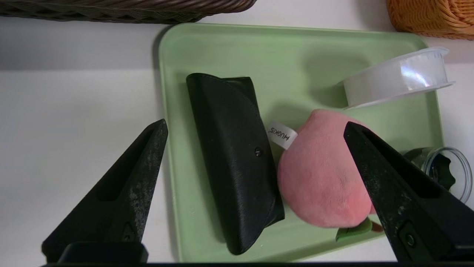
Give your best guess for how wide the black pouch at (233, 159) is.
Options: 10.2 cm | 24.1 cm | 6.7 cm | 15.7 cm

6.7 cm

What distance separates the pink peach at (322, 181) from the black pouch at (233, 159)?
Options: 1.8 cm | 0.8 cm | 8.0 cm | 3.7 cm

8.0 cm

Depth of the green tray at (296, 56) from the viewer?
Options: 29.6 cm | 16.2 cm | 8.9 cm

29.6 cm

how long the black pouch at (233, 159) is?
Options: 15.6 cm | 22.8 cm

15.6 cm

